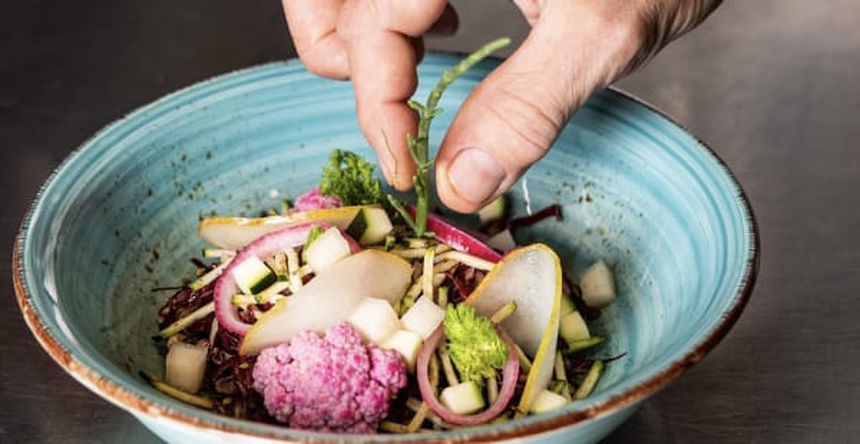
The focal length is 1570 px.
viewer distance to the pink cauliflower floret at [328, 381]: 0.450 m
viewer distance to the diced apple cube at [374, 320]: 0.465 m
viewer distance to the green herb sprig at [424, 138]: 0.481 m
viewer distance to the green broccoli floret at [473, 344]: 0.451 m
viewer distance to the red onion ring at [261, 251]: 0.493 m
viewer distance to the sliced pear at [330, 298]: 0.468 m
